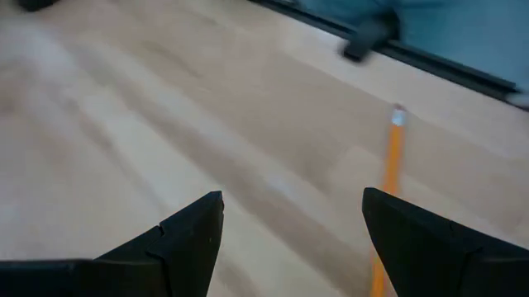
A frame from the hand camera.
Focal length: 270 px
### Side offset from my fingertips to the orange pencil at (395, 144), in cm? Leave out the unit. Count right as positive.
8.8

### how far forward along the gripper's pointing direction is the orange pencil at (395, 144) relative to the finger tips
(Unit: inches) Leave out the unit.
3.8

